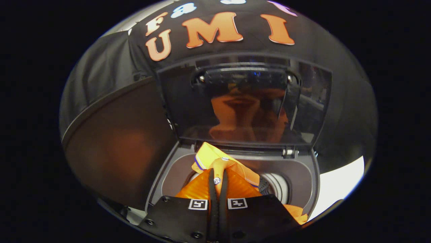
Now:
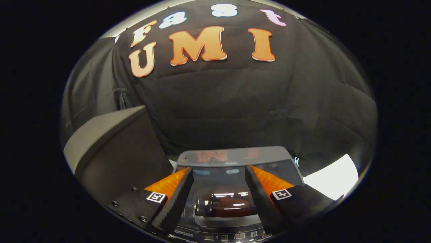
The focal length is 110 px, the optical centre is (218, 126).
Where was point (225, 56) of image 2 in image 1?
[241, 38]
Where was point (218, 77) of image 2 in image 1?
[236, 57]
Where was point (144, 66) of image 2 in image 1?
[161, 51]
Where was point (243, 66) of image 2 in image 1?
[261, 48]
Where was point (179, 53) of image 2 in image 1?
[194, 37]
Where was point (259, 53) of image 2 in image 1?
[276, 36]
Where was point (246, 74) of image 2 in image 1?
[266, 54]
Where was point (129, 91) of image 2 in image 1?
[149, 74]
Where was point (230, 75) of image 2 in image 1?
[248, 55]
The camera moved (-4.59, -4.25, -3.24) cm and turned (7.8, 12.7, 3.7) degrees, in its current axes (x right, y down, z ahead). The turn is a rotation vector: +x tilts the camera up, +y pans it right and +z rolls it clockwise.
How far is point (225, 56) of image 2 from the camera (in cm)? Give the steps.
In image 1: (241, 38)
Lens distortion: too large to triangulate
Depth ≈ 54.3 cm
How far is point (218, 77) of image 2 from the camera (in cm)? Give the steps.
In image 1: (236, 57)
Lens distortion: too large to triangulate
Depth ≈ 62.3 cm
